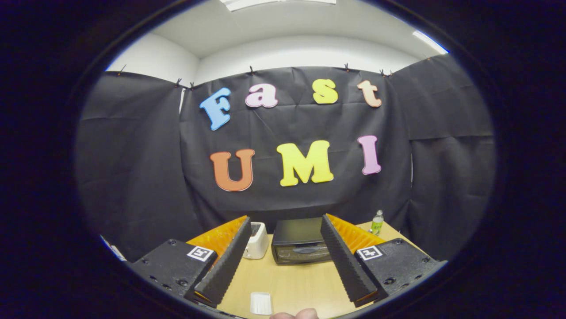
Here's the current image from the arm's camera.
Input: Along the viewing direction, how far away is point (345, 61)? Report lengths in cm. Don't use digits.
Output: Ninety-nine centimetres
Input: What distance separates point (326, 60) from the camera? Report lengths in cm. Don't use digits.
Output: One hundred centimetres
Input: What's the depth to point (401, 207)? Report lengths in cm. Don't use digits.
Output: Ninety-one centimetres
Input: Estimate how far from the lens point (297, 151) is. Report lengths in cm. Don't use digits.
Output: Ninety-seven centimetres
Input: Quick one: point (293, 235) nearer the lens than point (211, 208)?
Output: Yes
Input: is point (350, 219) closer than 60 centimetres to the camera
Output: No
